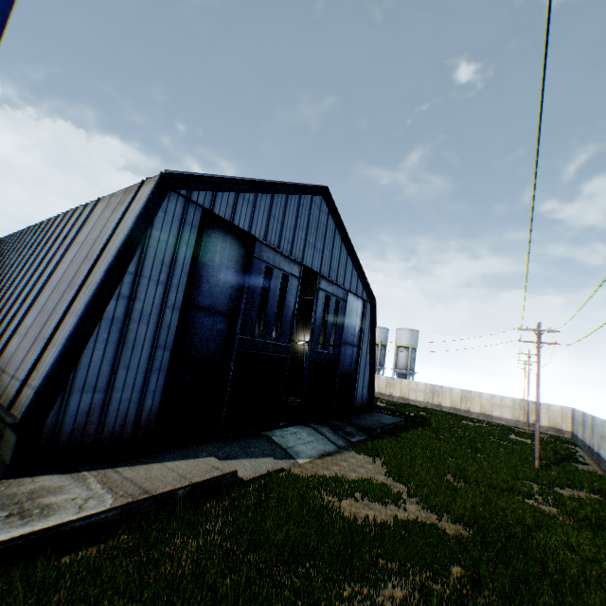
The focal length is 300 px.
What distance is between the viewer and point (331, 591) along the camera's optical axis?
693 centimetres

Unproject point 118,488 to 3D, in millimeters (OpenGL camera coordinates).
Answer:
(-5428, -5455, -8930)

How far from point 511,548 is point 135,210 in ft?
57.3

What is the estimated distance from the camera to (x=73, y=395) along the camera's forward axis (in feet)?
33.1

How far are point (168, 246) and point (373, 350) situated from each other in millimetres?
22953

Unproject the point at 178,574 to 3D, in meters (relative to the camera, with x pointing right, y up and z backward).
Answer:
(-2.72, -5.93, -6.62)

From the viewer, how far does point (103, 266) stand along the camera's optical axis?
36.0 feet

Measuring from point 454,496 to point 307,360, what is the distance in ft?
36.2

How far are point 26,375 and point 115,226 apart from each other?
598 centimetres

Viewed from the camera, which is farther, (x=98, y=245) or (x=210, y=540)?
(x=98, y=245)

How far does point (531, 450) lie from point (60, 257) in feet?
116

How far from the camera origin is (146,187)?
1247 centimetres

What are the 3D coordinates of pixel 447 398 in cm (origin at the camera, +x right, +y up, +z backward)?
(2116, -1395, -4441)

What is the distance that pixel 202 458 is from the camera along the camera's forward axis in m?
12.1

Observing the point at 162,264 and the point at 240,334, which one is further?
the point at 240,334

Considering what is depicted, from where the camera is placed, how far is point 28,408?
350 inches

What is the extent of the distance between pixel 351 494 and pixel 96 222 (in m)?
16.2

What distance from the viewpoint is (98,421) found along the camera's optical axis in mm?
10703

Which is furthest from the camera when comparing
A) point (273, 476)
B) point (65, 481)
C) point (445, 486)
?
point (445, 486)

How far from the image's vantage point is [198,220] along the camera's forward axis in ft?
45.4

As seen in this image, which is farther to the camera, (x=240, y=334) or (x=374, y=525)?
(x=240, y=334)

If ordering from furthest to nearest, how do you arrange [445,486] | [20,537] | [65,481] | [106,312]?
[445,486], [106,312], [65,481], [20,537]

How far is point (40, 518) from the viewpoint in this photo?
23.2 ft
